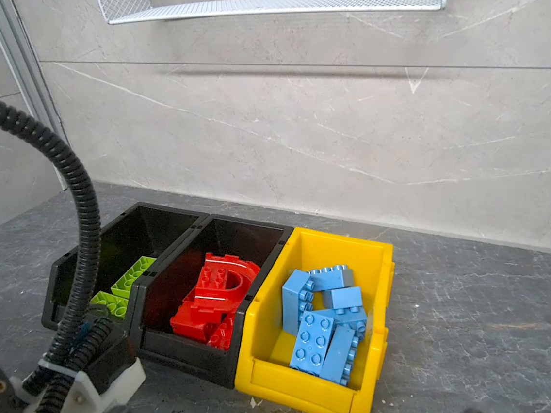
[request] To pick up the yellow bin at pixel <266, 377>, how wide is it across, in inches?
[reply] 4.8
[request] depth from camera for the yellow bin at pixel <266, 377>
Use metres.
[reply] 0.287
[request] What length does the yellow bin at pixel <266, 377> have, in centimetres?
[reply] 18.0
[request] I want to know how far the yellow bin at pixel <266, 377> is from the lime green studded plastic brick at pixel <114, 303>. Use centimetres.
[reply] 21.9
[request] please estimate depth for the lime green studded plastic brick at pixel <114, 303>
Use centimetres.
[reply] 38.8
